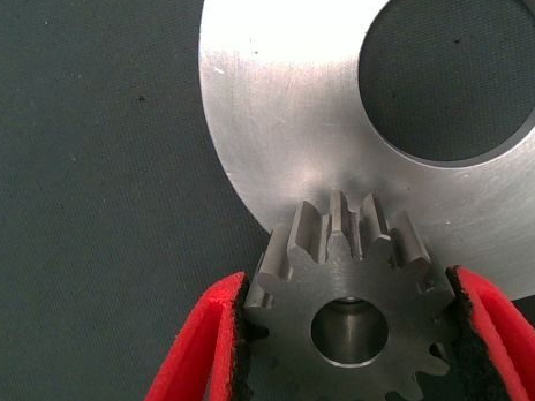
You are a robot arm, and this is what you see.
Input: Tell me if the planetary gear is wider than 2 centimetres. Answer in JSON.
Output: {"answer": true}
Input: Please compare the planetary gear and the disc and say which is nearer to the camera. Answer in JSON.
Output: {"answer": "planetary gear"}
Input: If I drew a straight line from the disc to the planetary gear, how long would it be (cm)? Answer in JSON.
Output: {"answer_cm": 5.5}
